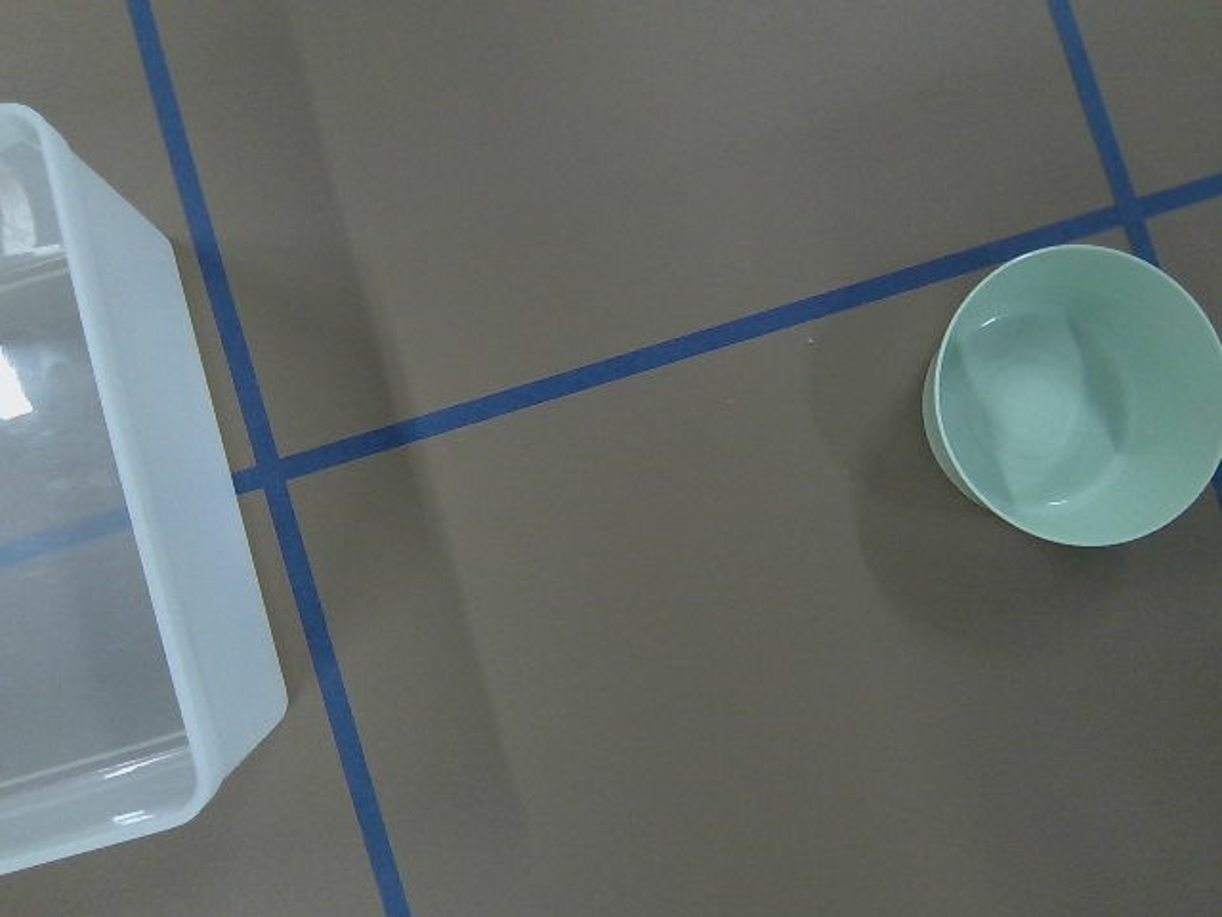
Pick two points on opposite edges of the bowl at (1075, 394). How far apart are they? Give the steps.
Physical size ≈ 12.1 cm
Edges: (1071, 245), (1071, 545)
Size in pixels = 545 - 245 = 300 px
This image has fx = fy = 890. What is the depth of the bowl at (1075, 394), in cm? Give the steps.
Depth = focal length * physical size / size in pixels = 890 * 12.1 / 300 = 35.9 cm
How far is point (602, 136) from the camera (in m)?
0.394
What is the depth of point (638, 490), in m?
0.386
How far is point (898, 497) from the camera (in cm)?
38.9
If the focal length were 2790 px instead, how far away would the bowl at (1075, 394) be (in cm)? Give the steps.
Depth = focal length * physical size / size in pixels = 2790 * 12.1 / 300 = 112.5 cm
